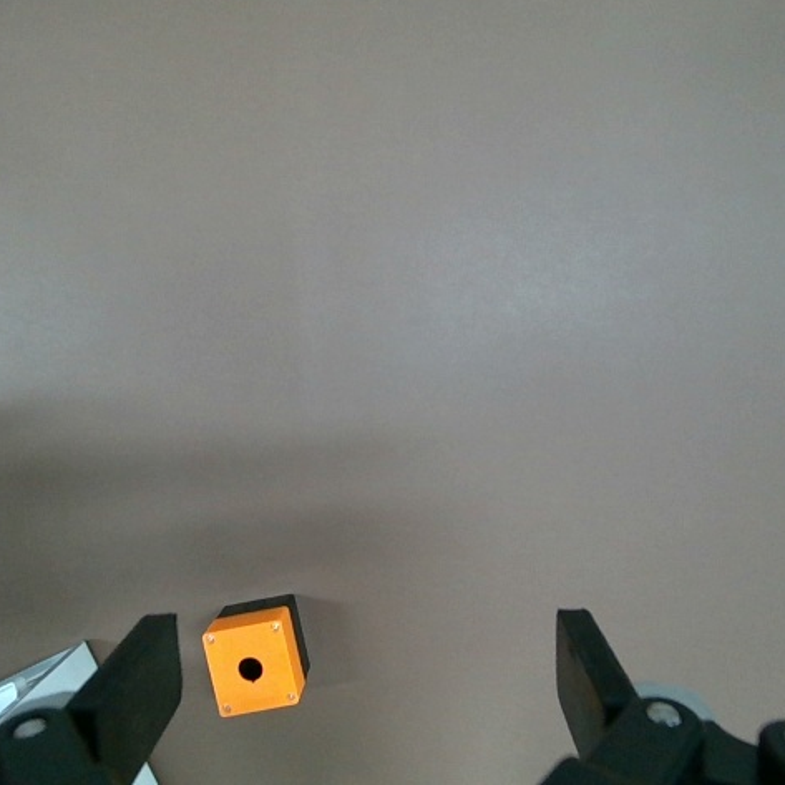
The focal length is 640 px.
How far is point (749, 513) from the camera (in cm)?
60.0
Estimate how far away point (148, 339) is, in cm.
60.2
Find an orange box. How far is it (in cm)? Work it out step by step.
Position in the image: (253, 644)
Opposite edges: (245, 602), (267, 710)
Apparent size = √((267 − 245)² + (710 − 602)²) = 110 px
Physical size ≈ 9.7 cm
Distance from the camera = focal length × physical size / apparent size = 640 × 9.7 / 110 = 56.4 cm
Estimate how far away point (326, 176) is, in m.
0.585
